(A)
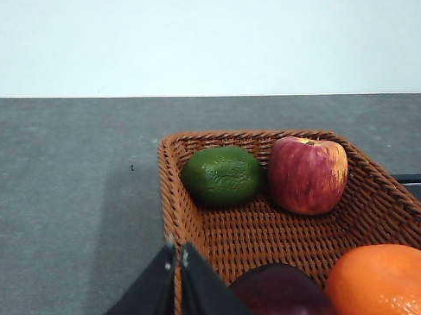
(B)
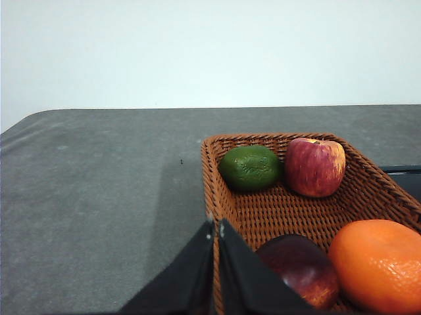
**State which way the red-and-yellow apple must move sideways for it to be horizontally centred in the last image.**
Left

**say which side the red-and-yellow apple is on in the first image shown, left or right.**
Right

